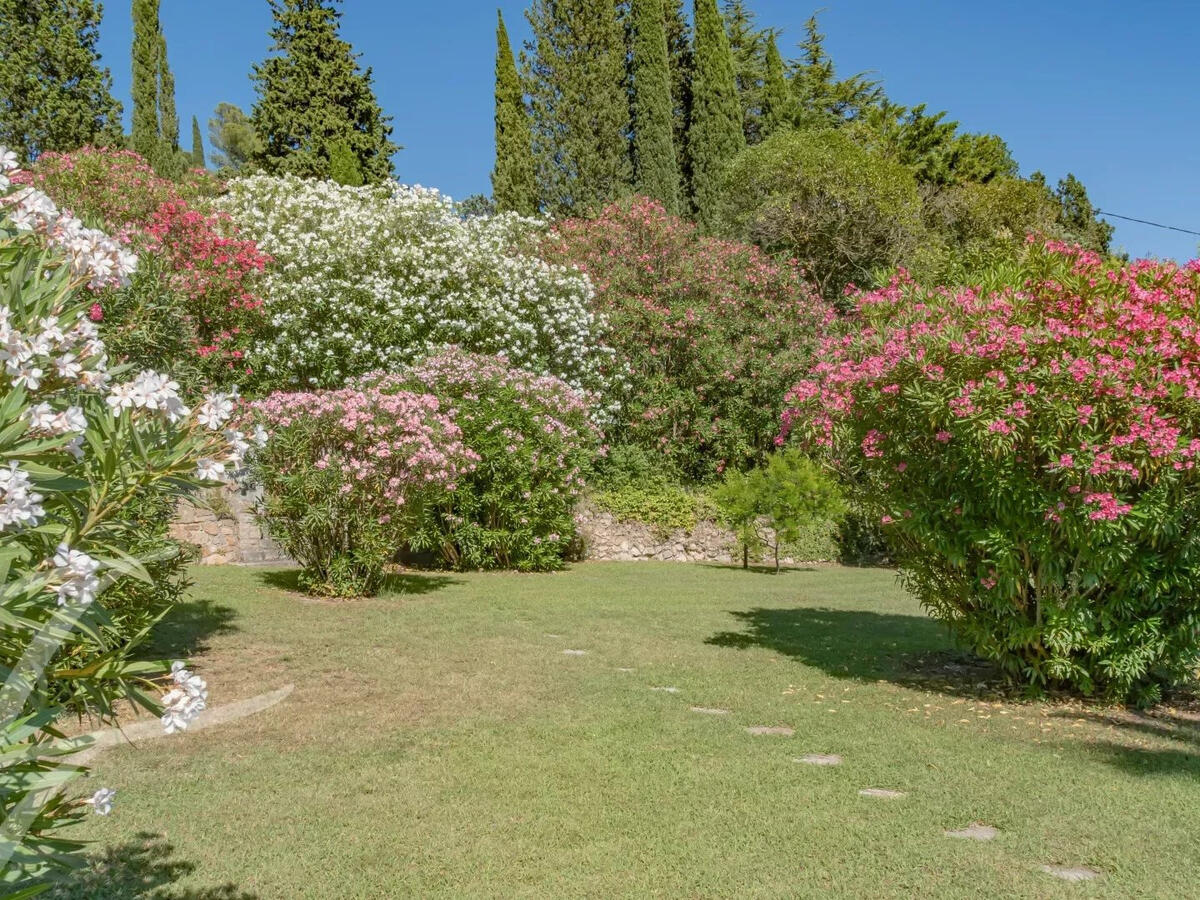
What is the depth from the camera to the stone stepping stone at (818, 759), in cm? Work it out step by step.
Edge pixels: (794, 760), (842, 761)
True span across the line of sight ≈ 28.1 cm
Span in pixels = √((842 - 794)² + (761 - 760)²) = 48 px
Focal length ≈ 940 px
Depth = focal length × true span / span in pixels = 940 × 28.1 / 48 = 550.3 cm
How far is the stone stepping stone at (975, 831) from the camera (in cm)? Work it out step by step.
Edge pixels: (946, 831), (997, 836)
True span across the line of sight ≈ 23.8 cm
Span in pixels = √((997 - 946)² + (836 - 831)²) = 51 px
Depth = focal length × true span / span in pixels = 940 × 23.8 / 51 = 438.7 cm
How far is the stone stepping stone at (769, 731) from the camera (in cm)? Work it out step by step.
Edge pixels: (746, 730), (793, 731)
True span across the line of sight ≈ 30.8 cm
Span in pixels = √((793 - 746)² + (731 - 730)²) = 47 px
Depth = focal length × true span / span in pixels = 940 × 30.8 / 47 = 616.0 cm
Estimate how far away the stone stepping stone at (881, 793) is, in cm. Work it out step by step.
Edge pixels: (858, 792), (904, 795)
True span across the line of sight ≈ 24.1 cm
Span in pixels = √((904 - 858)² + (795 - 792)²) = 46 px
Depth = focal length × true span / span in pixels = 940 × 24.1 / 46 = 492.5 cm
